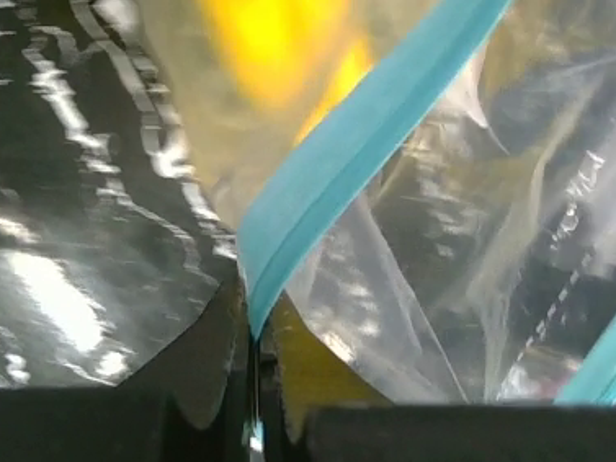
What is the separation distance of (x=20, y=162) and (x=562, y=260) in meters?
0.421

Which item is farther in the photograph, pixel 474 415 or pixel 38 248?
pixel 38 248

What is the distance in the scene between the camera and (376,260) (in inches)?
16.70

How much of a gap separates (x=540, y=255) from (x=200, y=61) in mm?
326

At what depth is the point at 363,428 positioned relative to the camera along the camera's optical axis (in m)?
0.034

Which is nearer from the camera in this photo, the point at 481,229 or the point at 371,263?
the point at 371,263

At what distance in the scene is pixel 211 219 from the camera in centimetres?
34.1

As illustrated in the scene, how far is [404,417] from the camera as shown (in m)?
0.035

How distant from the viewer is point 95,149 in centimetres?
29.6

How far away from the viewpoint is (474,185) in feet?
1.552

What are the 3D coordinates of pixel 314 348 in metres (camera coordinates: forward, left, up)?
(0.097, -0.001, -0.018)

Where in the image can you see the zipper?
[394,105]

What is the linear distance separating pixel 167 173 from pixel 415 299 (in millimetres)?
207

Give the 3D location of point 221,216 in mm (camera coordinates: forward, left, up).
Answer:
(344, 47, 8)

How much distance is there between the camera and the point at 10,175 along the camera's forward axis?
0.898ft

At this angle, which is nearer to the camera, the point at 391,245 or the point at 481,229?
the point at 391,245

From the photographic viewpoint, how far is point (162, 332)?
332mm

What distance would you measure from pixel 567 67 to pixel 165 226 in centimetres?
37.4
